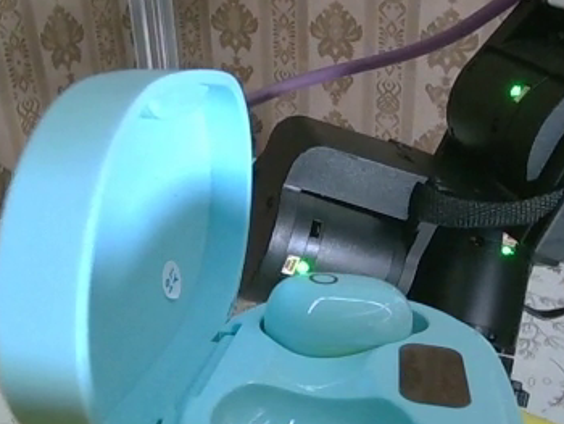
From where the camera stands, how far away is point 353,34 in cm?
76.5

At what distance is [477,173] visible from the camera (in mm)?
245

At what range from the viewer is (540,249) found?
216 mm

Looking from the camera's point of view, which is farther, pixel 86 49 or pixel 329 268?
pixel 86 49

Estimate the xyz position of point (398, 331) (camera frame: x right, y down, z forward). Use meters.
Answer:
(0.016, 0.016, 0.084)

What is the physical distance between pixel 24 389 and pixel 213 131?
0.167ft

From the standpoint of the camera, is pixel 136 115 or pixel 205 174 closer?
pixel 136 115

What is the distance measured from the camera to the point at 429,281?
0.24m

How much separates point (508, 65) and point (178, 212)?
188 millimetres

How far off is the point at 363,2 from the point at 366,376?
0.73 meters

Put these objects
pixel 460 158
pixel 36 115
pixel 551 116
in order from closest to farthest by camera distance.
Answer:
pixel 551 116
pixel 460 158
pixel 36 115

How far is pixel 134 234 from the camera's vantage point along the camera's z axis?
0.08m

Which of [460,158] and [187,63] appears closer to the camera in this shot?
[460,158]

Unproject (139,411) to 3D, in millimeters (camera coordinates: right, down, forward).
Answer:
(-15, 22, 69)

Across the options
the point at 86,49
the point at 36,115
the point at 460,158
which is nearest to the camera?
the point at 460,158

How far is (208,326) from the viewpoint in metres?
0.09

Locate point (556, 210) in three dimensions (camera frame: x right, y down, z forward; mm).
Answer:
(94, -1, 208)

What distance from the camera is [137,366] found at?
0.245 feet

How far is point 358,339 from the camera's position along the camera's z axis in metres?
0.08

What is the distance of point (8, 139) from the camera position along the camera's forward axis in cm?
70.7

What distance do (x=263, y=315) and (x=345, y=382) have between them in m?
0.02

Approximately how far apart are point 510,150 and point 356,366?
165 mm

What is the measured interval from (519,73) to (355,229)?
0.284 ft
